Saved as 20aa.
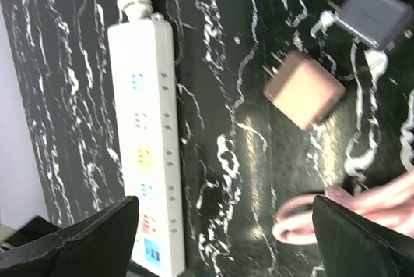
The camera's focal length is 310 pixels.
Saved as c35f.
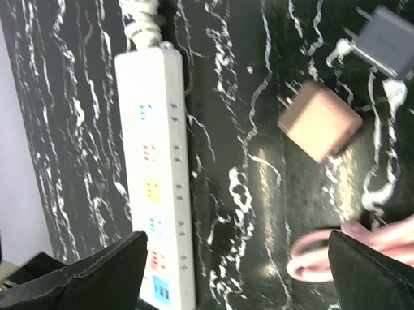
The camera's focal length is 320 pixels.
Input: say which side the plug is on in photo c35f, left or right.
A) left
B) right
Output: B)
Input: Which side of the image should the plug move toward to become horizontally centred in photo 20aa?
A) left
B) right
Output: A)
